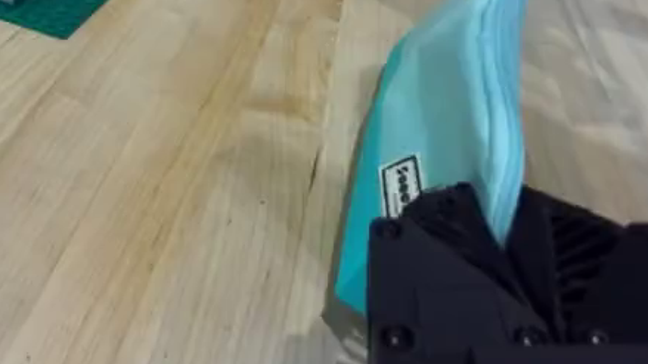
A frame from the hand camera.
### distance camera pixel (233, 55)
13.0 inches

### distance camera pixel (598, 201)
12.9 inches

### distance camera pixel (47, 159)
9.7 inches

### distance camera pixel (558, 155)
13.7 inches

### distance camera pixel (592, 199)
12.8 inches

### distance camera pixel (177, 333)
8.2 inches

